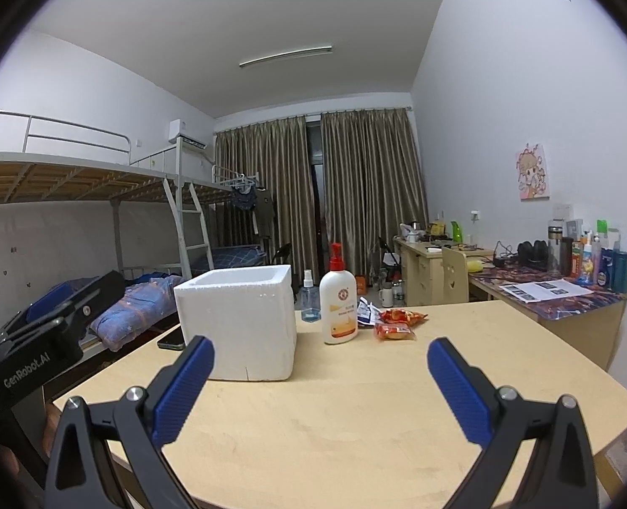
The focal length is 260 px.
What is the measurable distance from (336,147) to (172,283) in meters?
2.993

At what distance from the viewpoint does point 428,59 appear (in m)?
2.169

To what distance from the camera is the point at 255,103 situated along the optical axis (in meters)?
3.610

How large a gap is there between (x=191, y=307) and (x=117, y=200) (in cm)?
261.7

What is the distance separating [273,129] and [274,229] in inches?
63.82

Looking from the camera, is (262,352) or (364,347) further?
(364,347)

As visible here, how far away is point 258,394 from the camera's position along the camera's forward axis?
32.7 centimetres

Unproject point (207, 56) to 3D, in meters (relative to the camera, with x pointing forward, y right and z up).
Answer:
(2.145, -1.242, 2.321)

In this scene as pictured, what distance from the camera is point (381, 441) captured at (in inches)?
8.65

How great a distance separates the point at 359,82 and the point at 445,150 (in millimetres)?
1767

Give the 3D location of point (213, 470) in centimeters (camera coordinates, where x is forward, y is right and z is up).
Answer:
(17.9, -10.6, -22.0)

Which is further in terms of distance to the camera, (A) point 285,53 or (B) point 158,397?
(A) point 285,53

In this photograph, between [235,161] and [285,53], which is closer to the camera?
[285,53]

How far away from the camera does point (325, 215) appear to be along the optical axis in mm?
3764

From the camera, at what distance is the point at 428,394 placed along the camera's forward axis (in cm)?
28.9

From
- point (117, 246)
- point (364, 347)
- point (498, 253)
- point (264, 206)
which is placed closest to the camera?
point (364, 347)

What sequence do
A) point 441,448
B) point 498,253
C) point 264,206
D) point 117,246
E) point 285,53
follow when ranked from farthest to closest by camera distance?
1. point 264,206
2. point 285,53
3. point 117,246
4. point 498,253
5. point 441,448

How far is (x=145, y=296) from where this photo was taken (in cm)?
134.6

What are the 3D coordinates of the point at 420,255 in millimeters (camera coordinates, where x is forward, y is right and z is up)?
(1936, 848, -4)

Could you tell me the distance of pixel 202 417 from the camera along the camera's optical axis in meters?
0.268

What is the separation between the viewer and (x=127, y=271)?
2179 millimetres

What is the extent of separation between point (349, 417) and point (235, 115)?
465.7 cm

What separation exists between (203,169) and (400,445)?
427.6 centimetres
